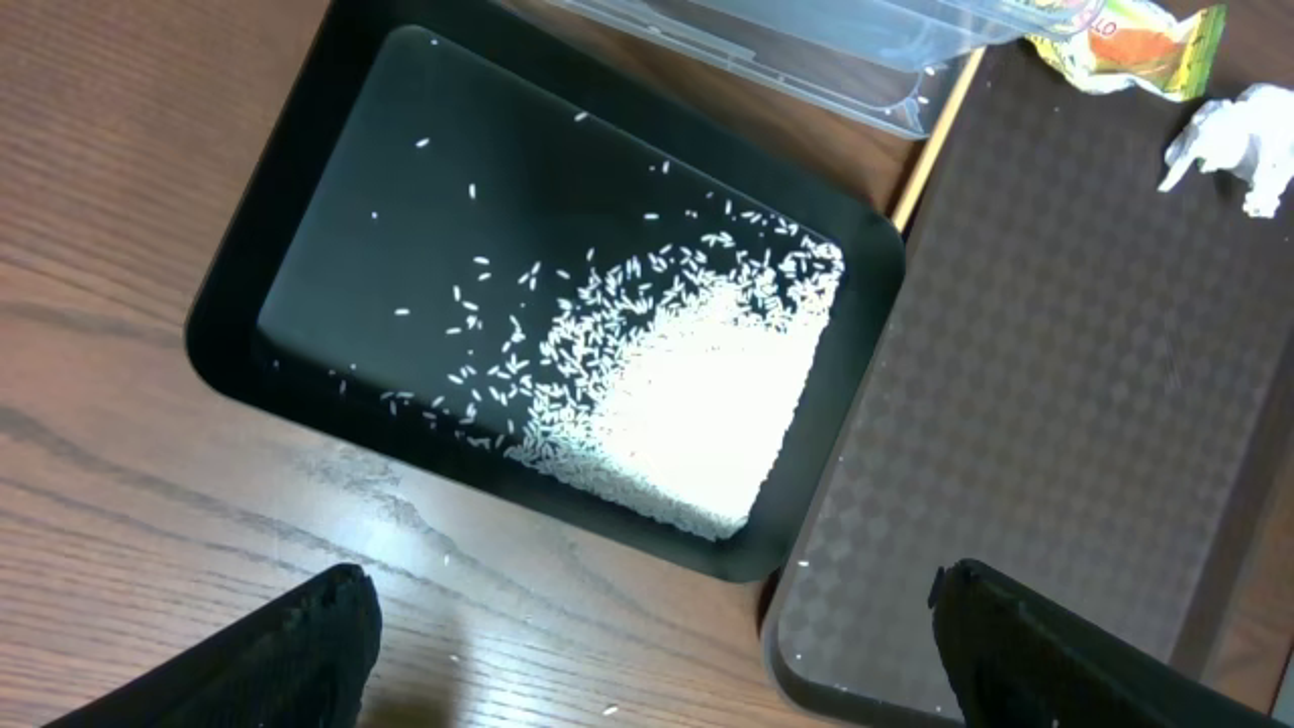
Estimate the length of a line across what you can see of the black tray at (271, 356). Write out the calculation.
Physical size ≈ 30.1 cm
Opposite edges: (262, 160), (850, 401)
Apparent size = √((850 − 262)² + (401 − 160)²) = 635 px
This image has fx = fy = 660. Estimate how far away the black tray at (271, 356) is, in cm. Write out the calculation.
Depth = focal length × physical size / apparent size = 660 × 30.1 / 635 = 31.3 cm
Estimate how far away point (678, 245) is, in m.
0.328
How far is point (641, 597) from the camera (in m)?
0.337
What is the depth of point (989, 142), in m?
0.362
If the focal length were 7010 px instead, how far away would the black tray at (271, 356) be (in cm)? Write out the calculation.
Depth = focal length × physical size / apparent size = 7010 × 30.1 / 635 = 332.3 cm
